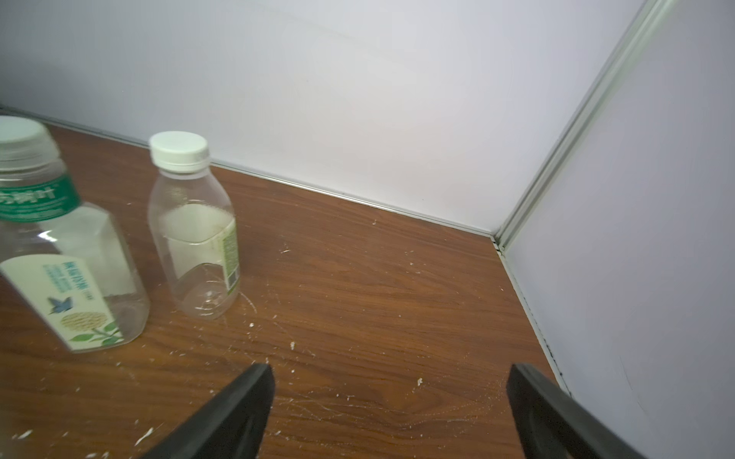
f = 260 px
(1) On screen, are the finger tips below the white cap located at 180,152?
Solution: Yes.
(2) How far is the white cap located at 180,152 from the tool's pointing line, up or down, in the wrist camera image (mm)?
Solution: Shift 47 millimetres up to line up.
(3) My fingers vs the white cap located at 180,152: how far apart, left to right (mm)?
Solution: 172 millimetres left or so.
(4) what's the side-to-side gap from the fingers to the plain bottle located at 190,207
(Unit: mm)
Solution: For the plain bottle located at 190,207: 179 millimetres left.
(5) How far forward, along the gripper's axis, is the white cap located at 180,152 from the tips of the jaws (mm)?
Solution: Close to 158 millimetres.
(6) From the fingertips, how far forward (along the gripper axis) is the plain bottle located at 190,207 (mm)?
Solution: About 158 millimetres.
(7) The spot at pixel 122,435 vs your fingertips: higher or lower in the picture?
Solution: The spot at pixel 122,435 is lower in the picture.
